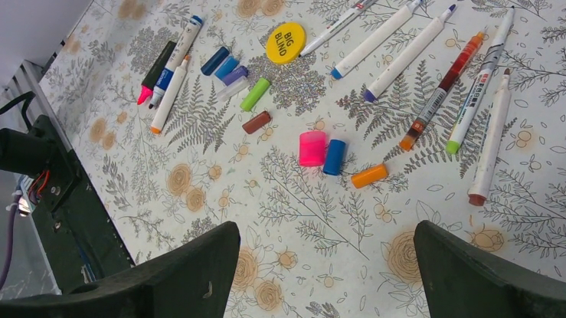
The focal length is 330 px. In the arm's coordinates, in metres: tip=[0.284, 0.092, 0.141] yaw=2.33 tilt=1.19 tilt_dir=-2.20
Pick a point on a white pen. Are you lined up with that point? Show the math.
White pen: pixel (479, 191)
Spot straight below the gripper: (399, 251)
Gap right in the image ≈ 0.064 m
Gap up in the image ≈ 0.040 m
Image right, in the arm's axes = (cos(yaw), sin(yaw)) = (cos(2.33), sin(2.33)) = (-0.688, 0.725)
Image up, in the arm's axes = (-sin(yaw), cos(yaw)) = (-0.725, -0.688)
Move = gap right × image right + gap up × image up = 0.064 × (-0.688, 0.725) + 0.040 × (-0.725, -0.688) = (-0.073, 0.019) m
Goal = tip + move = (0.284, 0.092) + (-0.073, 0.019) = (0.211, 0.111) m
Length of the move = √((-0.073)² + 0.019²) = 0.075 m
Lined up (within 0.02 m)? 0.075 ≥ 0.02, so no
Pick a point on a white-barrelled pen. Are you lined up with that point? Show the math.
White-barrelled pen: pixel (402, 15)
Spot straight below the gripper: (399, 251)
Gap right in the image ≈ 0.019 m
Gap up in the image ≈ 0.219 m
Image right, in the arm's axes = (cos(yaw), sin(yaw)) = (cos(2.33), sin(2.33)) = (-0.688, 0.725)
Image up, in the arm's axes = (-sin(yaw), cos(yaw)) = (-0.725, -0.688)
Move = gap right × image right + gap up × image up = 0.019 × (-0.688, 0.725) + 0.219 × (-0.725, -0.688) = (-0.172, -0.137) m
Goal = tip + move = (0.284, 0.092) + (-0.172, -0.137) = (0.112, -0.045) m
Length of the move = √((-0.172)² + (-0.137)²) = 0.220 m
Lined up (within 0.02 m)? 0.220 ≥ 0.02, so no
